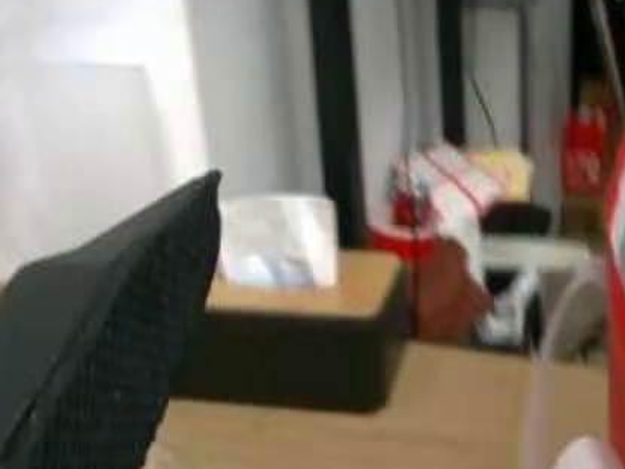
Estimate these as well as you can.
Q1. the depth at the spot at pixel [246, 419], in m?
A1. The spot at pixel [246, 419] sits about 0.709 m away.

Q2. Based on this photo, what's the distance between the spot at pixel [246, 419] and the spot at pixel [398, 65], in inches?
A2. Best guess: 22.3 in.

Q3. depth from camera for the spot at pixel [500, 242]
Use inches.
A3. Close to 45.5 in.

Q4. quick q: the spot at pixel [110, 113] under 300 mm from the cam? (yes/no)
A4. no

